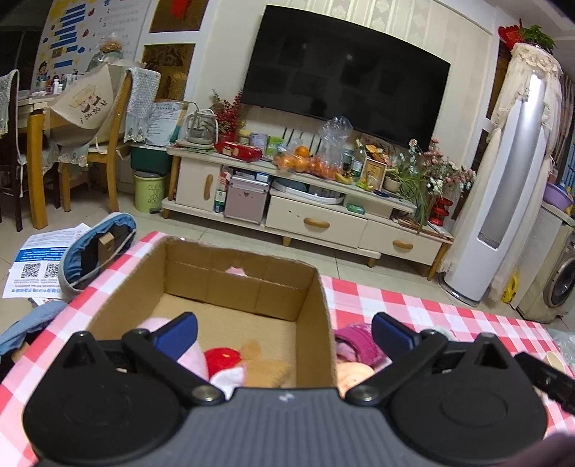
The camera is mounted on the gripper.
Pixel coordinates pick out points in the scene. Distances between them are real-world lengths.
(1) Tell me how far it is between pixel [377, 277] and pixel [491, 128]. A rough figure will do.
Solution: Just about 4 feet.
(2) What distance is there between pixel [280, 195] and pixel [452, 251]? A rough figure will do.
Solution: That's roughly 4 feet.
(3) From this vantage point, how far off is pixel [280, 195]? A rough figure will do.
Solution: Maybe 4 feet.
(4) dist pixel [204, 226] to pixel [477, 116]? A rough figure will do.
Solution: Estimated: 6 feet.
(5) How far does the camera sit from pixel [148, 119]? A rough figure will do.
Solution: Approximately 4 feet.
(6) Let me know the depth of pixel [477, 116]. A rough figure will do.
Solution: It's roughly 4 feet from the lens.
